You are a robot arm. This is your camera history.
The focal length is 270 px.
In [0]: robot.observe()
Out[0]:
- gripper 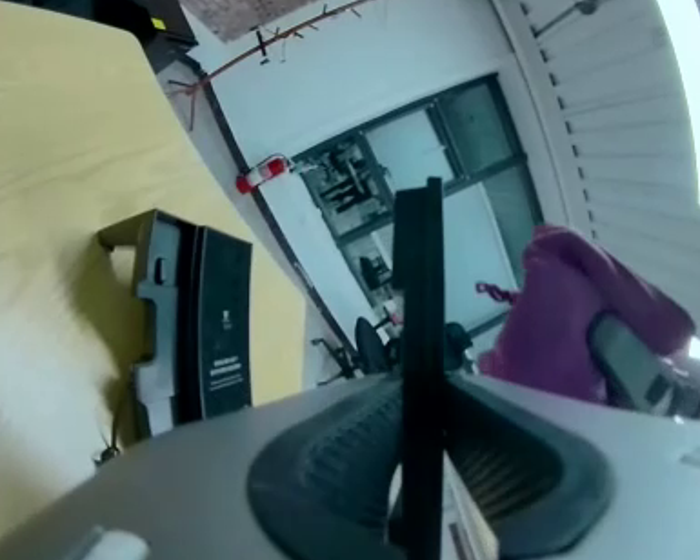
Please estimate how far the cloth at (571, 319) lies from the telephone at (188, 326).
0.9 feet or so.
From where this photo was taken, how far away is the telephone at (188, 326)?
Close to 0.7 feet.
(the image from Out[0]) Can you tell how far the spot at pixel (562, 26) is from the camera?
The spot at pixel (562, 26) sits about 3.8 feet away.
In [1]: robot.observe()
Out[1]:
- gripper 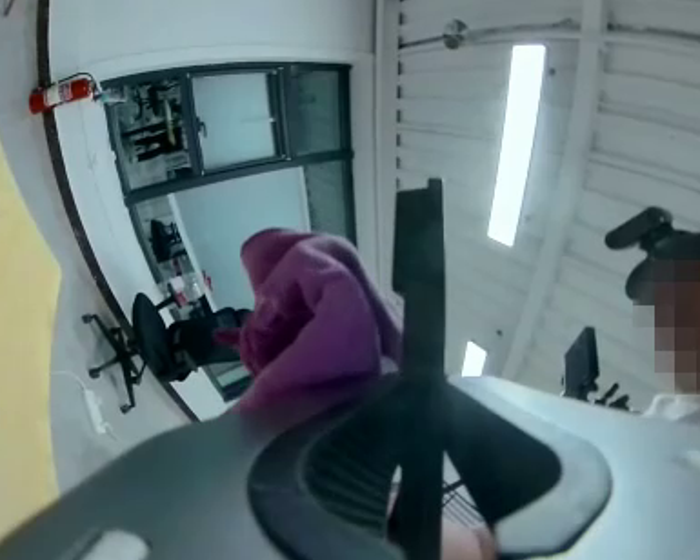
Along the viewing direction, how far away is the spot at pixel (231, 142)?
I'd estimate 7.3 feet.
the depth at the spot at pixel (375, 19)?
6.2 feet or so.
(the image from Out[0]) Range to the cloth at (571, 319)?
I'd say 0.4 feet.
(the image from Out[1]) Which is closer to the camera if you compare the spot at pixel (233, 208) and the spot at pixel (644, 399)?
Closer: the spot at pixel (644, 399)
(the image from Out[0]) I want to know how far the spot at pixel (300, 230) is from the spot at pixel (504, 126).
7.4 feet
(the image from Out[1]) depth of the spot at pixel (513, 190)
Roughly 4.2 feet.
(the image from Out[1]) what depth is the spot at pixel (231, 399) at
Close to 11.0 feet.
